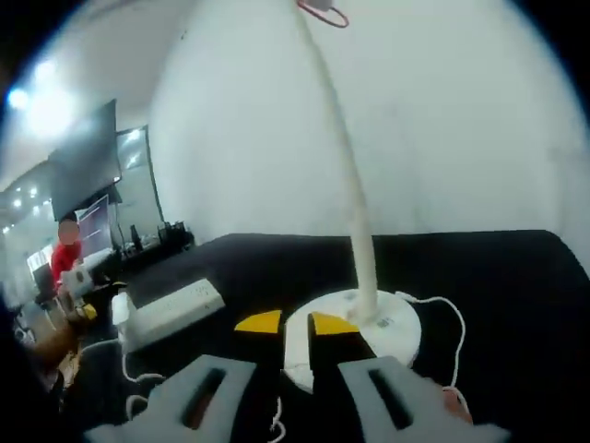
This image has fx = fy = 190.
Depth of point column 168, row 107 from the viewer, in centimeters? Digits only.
118.2
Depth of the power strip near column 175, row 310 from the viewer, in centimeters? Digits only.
23.9
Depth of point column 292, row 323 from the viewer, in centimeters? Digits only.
20.7
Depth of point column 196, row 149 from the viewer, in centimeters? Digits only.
95.0
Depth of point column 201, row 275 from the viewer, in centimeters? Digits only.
44.0
